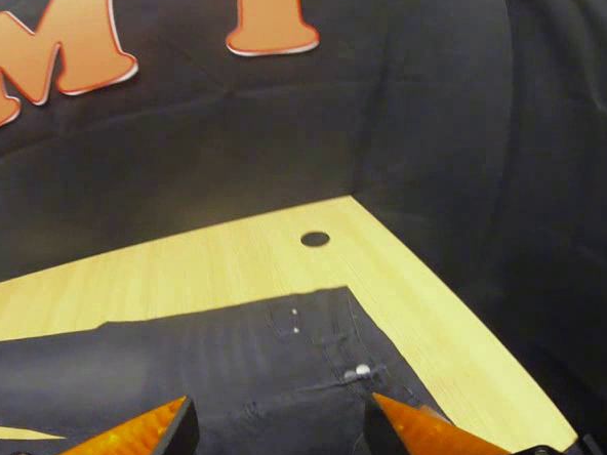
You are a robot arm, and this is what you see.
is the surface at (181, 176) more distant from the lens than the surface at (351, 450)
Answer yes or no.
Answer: yes
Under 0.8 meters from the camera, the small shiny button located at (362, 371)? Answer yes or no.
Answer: yes
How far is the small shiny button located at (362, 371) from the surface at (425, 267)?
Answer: 0.247 meters
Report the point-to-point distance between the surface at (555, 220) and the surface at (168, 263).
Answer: 0.823 meters
